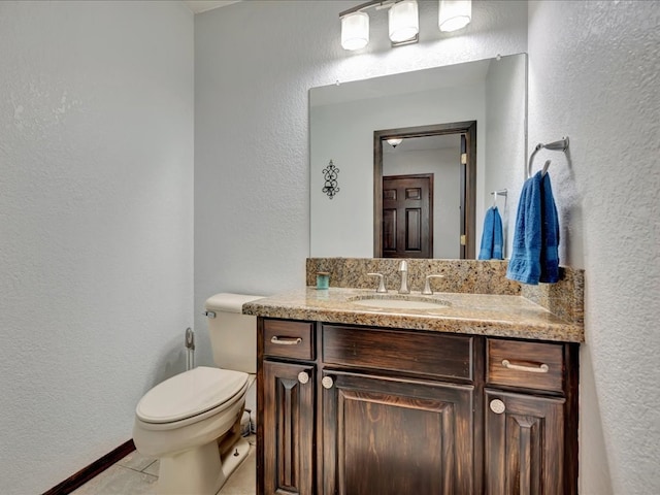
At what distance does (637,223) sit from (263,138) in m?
1.74

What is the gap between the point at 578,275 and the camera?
100 cm

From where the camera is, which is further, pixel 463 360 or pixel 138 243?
pixel 138 243

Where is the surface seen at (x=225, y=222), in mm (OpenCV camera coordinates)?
(-642, -155, 2082)

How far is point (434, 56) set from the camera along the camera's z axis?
1.64m

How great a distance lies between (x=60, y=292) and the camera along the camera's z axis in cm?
147

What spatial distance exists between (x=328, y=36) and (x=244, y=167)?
0.85m

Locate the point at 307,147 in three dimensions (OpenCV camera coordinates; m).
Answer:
(-0.12, -0.55, 1.88)

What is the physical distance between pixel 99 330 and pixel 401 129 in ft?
5.80

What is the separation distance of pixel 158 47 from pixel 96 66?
44 centimetres

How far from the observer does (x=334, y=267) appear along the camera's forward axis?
182cm

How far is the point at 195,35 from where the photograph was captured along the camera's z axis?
2.15 meters

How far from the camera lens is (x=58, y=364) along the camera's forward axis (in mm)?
1461

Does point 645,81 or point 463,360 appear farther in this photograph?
point 463,360

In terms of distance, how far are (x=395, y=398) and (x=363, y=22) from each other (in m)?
1.71

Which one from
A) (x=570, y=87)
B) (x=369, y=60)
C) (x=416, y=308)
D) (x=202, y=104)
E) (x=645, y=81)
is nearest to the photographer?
(x=645, y=81)

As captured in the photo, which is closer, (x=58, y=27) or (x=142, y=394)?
(x=58, y=27)

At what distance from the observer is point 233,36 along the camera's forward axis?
6.75 feet

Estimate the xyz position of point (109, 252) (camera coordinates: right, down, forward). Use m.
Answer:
(-1.09, 0.02, 1.68)

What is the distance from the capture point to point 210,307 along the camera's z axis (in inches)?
72.8

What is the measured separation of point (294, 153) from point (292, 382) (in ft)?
3.99

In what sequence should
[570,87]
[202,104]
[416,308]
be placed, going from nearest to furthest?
[570,87], [416,308], [202,104]

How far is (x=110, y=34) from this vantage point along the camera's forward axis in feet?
5.48
